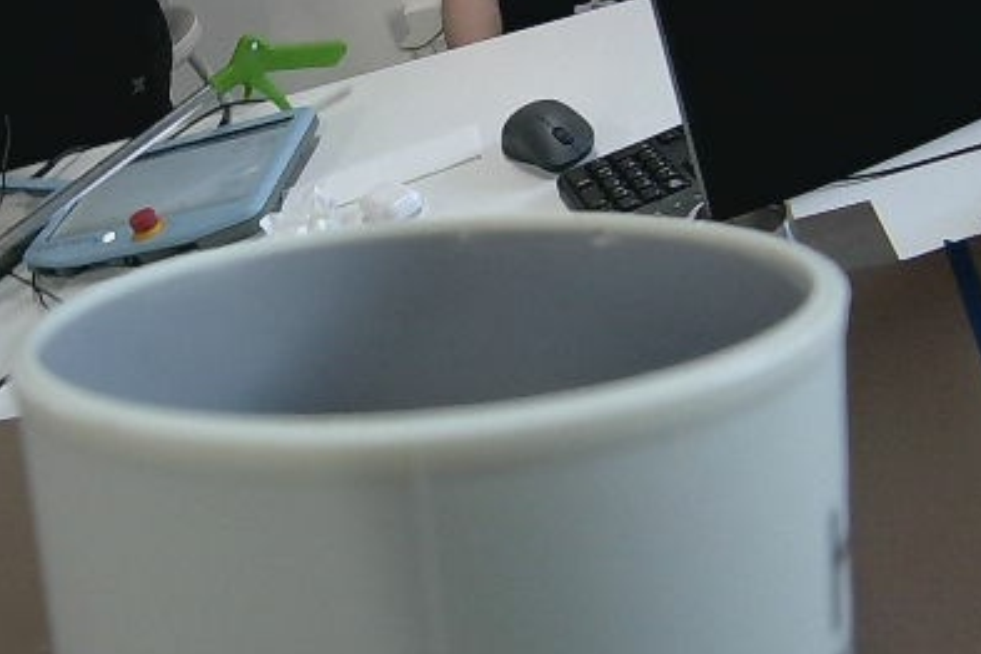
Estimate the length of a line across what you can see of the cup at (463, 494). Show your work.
Real size ≈ 8.5 cm
Endpoints: (31, 494), (844, 494)
Size in pixels = 844 − 31 = 813 px
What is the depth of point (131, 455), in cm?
10.7
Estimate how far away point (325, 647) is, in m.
0.103
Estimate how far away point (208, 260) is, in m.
0.158
